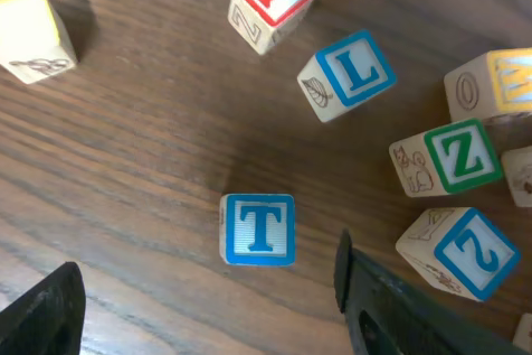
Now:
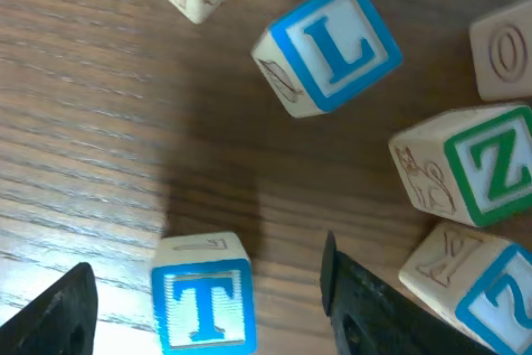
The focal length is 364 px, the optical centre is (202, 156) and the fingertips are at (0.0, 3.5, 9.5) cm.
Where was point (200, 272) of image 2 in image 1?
[259, 201]
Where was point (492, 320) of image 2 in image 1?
[460, 261]
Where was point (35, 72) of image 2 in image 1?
[151, 73]
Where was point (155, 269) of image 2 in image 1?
[229, 196]
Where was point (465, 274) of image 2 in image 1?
[441, 230]
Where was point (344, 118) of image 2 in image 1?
[359, 126]
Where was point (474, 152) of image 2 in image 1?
[444, 144]
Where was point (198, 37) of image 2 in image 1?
[261, 64]
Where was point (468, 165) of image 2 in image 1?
[441, 152]
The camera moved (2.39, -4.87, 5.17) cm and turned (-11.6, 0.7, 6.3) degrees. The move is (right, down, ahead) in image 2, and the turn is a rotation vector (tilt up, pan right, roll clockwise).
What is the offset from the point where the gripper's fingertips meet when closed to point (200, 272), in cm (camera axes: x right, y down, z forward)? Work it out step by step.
Same point in image 1: (259, 201)
Lens distortion: small
Corrected for the turn = (259, 201) rotated by (11.6, -0.7, -6.3) degrees = (255, 121)
Parallax in y = 121 - 272 = -151 px
Pixels from centre = 121 - 156 = -35 px
Depth = (focal length * move down - pixels from centre * move ahead) / parallax = (364 * (-4.87) - (-35) * 5.17) / (-151) = (-1772.68 - (-180.95)) / (-151) = -1591.73 / (-151) = 10.5 cm
Right of the camera = (x - centre x) * depth / focal length = (200 - 202) * 10.5 / 364 = -0.1 cm
Down from the camera = (y - centre y) * depth / focal length = (272 - 156) * 10.5 / 364 = 3.3 cm
From the fingertips = (right, down, depth) - fingertips = (-0.1, 3.3, 10.5) - (0.0, 3.5, 9.5) = (-0.1, -0.2, 1.0) cm
Is that point where the fingertips would close? maybe
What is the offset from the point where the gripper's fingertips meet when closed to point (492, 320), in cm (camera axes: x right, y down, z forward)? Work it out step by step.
Same point in image 1: (460, 261)
Lens distortion: small
Corrected for the turn = (460, 261) rotated by (11.6, -0.7, -6.3) degrees = (452, 157)
Parallax in y = 157 - 320 = -163 px
Pixels from centre = 157 - 156 = 1 px
Depth = (focal length * move down - pixels from centre * move ahead) / parallax = (364 * (-4.87) - 1 * 5.17) / (-163) = (-1772.68 - 5.17) / (-163) = -1777.85 / (-163) = 10.9 cm
Right of the camera = (x - centre x) * depth / focal length = (492 - 202) * 10.9 / 364 = 8.7 cm
Down from the camera = (y - centre y) * depth / focal length = (320 - 156) * 10.9 / 364 = 4.9 cm
From the fingertips = (right, down, depth) - fingertips = (8.7, 4.9, 10.9) - (0.0, 3.5, 9.5) = (8.7, 1.4, 1.4) cm
Is that point where the fingertips would close? no
